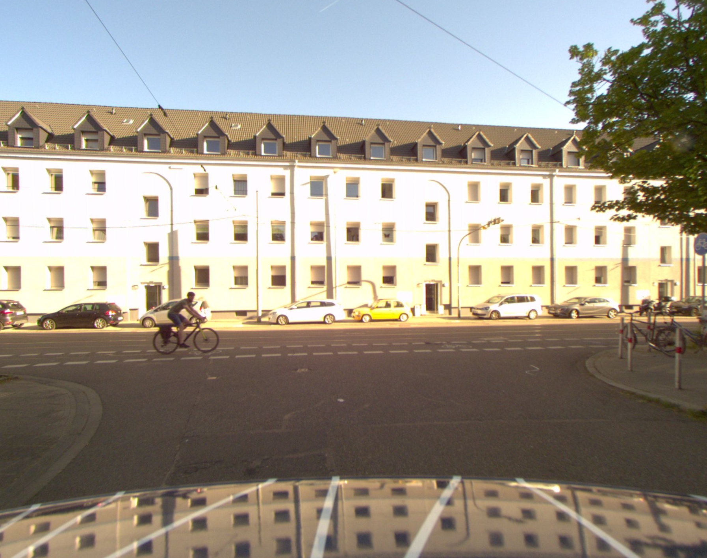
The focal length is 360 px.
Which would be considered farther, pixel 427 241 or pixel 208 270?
pixel 427 241

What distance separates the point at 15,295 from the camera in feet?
70.2

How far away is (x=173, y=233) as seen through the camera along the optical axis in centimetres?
2319

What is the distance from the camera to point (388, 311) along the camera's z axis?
2186cm

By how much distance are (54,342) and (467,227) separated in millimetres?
24738

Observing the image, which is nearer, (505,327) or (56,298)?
(505,327)

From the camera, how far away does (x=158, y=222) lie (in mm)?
23112

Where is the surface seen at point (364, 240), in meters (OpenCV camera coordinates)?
(0.71, -2.68, 25.33)

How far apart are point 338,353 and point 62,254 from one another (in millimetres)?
21785

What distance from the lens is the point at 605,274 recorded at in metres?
28.9

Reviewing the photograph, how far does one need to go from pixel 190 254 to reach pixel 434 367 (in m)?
20.0

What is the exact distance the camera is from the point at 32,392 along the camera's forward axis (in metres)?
6.46

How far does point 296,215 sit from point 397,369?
722 inches

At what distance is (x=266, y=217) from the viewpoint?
24243 mm

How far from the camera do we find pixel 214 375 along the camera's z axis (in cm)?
751

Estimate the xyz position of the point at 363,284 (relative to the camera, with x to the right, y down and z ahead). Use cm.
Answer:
(63, 39, 2517)

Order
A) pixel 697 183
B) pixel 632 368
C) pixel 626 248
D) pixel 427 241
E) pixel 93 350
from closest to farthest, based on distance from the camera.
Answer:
pixel 632 368, pixel 697 183, pixel 93 350, pixel 427 241, pixel 626 248

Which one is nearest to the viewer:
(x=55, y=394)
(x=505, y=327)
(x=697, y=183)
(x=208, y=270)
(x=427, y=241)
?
(x=55, y=394)

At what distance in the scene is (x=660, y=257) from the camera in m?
29.4

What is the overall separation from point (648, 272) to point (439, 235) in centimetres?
1713

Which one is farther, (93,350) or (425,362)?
(93,350)

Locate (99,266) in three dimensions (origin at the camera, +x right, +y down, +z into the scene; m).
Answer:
(-16.37, -0.81, 22.29)

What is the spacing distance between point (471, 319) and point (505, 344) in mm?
11527
